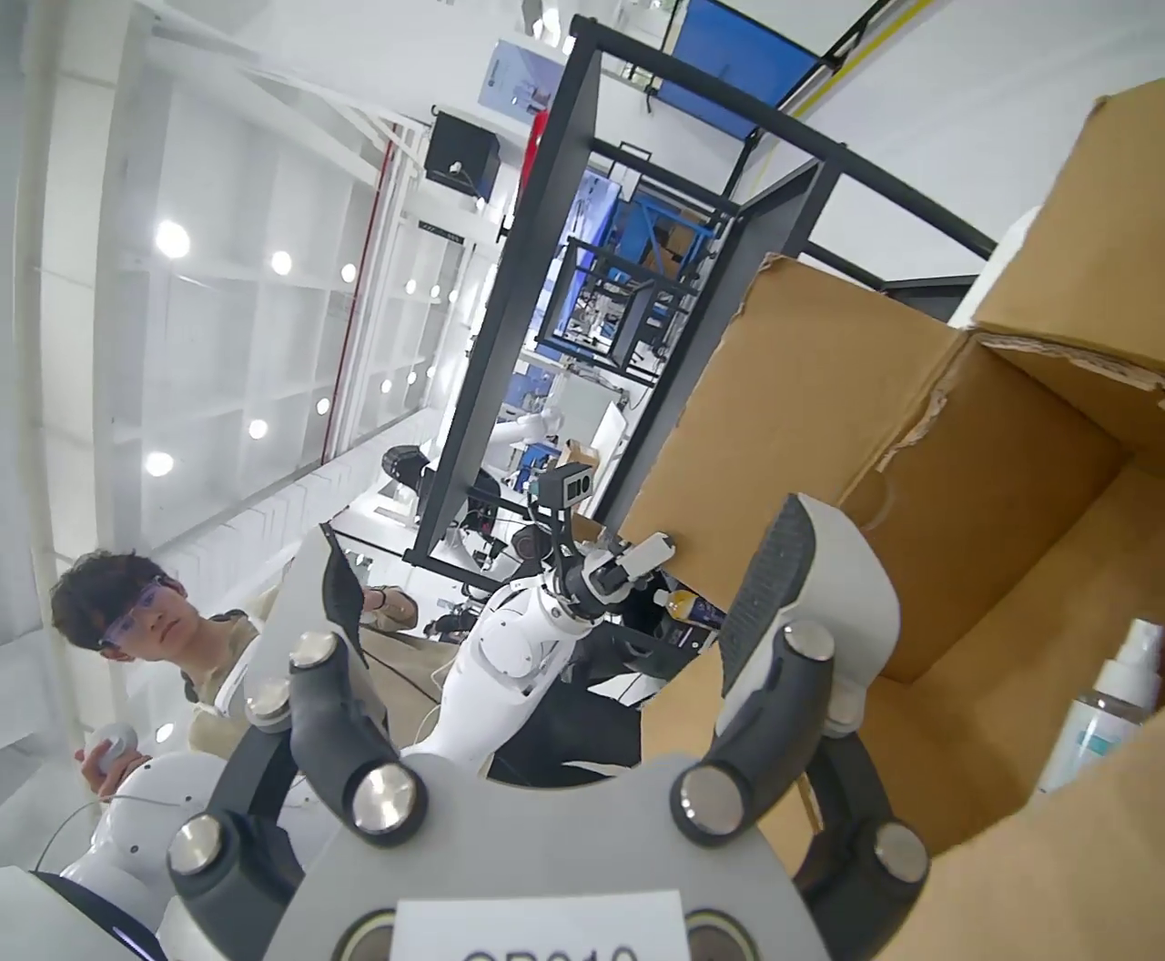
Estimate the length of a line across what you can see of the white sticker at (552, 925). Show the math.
Actual span: about 3.2 cm
Edges: (394, 925), (684, 925)
Span in pixels = 684 - 394 = 290 px
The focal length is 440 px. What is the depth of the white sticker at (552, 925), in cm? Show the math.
Distance = focal length * actual span / span in pixels = 440 * 3.2 / 290 = 4.9 cm
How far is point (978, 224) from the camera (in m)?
1.100
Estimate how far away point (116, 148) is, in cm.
204.6
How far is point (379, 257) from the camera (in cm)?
424.9
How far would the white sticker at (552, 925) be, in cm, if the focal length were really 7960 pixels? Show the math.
Distance = focal length * actual span / span in pixels = 7960 * 3.2 / 290 = 87.8 cm
